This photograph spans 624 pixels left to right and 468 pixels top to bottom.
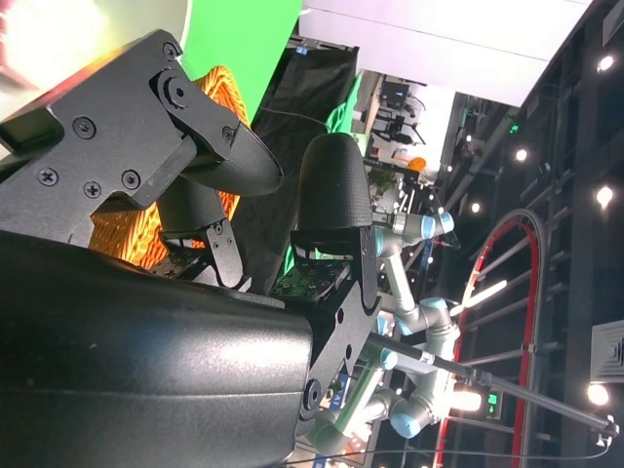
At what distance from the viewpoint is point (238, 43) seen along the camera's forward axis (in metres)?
0.68

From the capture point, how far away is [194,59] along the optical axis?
1.761ft

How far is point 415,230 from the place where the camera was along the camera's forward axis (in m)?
1.39

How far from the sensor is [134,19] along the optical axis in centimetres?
32.6

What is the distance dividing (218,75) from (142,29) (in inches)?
4.92

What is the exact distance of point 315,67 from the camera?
4.808 feet

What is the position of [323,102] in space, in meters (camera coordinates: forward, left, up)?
(1.429, -0.023, 0.492)

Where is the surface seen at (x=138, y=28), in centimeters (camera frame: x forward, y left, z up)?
(32.5, 15.5, 17.8)

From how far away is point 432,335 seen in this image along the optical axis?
175.1 centimetres

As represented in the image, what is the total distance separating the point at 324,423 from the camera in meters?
1.40

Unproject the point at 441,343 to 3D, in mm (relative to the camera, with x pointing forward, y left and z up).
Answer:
(1746, -574, -512)

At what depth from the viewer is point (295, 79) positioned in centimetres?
145.0

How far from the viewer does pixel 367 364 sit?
1504 mm
